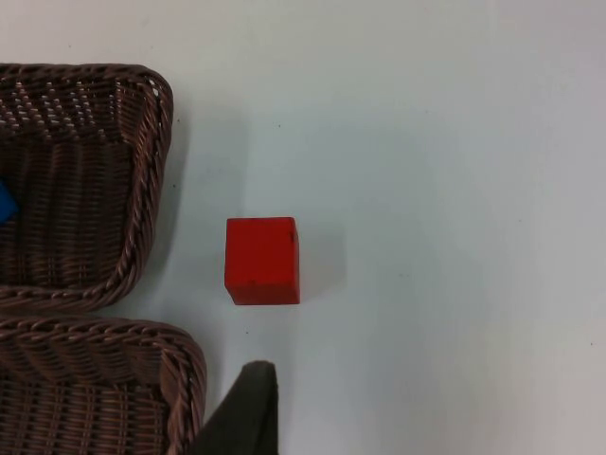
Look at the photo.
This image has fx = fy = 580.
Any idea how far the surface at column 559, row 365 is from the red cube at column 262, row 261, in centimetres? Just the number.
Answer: 21.5
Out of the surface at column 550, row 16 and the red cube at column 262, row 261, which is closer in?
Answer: red cube at column 262, row 261
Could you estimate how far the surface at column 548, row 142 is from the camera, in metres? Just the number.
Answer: 0.472
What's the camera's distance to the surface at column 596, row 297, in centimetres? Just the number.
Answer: 41.8
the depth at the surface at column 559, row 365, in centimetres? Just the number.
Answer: 40.0
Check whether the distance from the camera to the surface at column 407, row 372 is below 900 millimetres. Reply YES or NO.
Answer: YES
